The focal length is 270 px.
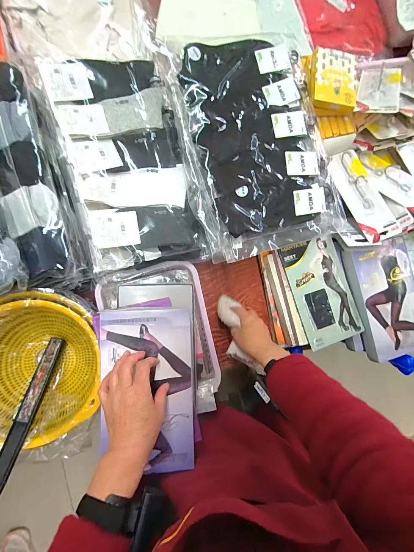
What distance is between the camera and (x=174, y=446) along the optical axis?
0.446 metres

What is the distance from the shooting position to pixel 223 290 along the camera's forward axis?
0.684 meters

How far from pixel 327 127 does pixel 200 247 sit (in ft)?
1.378

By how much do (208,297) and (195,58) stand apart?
1.682 ft

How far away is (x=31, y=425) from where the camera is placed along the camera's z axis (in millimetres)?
476

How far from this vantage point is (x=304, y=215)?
56.3 centimetres

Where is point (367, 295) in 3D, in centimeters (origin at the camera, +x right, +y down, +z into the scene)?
(36.9, 4.5, 60.9)

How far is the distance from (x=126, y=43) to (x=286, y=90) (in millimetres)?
433

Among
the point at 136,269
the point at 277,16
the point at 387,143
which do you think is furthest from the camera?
the point at 277,16

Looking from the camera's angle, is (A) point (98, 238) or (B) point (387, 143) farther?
(B) point (387, 143)

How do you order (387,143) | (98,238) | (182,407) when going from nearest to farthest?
(182,407) < (98,238) < (387,143)

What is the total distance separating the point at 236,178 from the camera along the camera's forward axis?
1.762 ft

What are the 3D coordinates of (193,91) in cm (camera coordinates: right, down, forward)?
(-2.6, -36.3, 52.1)

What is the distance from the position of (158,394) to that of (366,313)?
1.621 ft

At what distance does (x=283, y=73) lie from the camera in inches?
22.48

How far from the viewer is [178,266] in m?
0.597

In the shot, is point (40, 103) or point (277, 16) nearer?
point (40, 103)

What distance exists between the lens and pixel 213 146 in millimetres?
532

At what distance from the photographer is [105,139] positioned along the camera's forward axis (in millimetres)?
523

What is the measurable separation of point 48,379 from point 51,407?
0.053 m

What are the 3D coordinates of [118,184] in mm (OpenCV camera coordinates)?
(-177, -182, 529)

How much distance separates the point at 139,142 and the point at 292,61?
39.1cm

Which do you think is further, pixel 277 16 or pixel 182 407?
pixel 277 16
